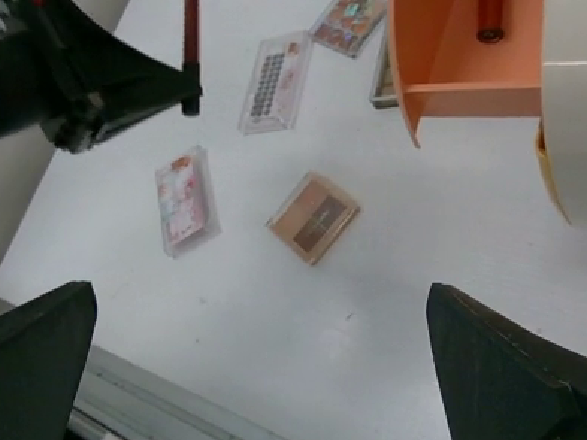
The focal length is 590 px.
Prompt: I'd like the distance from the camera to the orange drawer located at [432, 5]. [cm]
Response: It's about 28.9 cm away.

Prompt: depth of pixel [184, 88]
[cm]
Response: 40.0 cm.

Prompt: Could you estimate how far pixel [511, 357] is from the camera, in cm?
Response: That's 9.5 cm.

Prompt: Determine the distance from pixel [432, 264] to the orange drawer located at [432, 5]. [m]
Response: The distance is about 0.225 m.

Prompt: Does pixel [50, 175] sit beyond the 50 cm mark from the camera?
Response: yes

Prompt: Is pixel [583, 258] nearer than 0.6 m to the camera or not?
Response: yes

